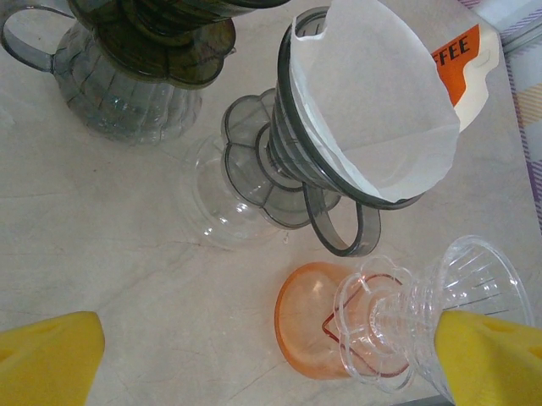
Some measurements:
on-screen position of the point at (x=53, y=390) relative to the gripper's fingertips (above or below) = below
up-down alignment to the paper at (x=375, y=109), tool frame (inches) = 1.5 up
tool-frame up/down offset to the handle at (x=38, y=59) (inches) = 2.5 up
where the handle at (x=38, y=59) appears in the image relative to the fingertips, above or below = above
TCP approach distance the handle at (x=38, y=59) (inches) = 7.3
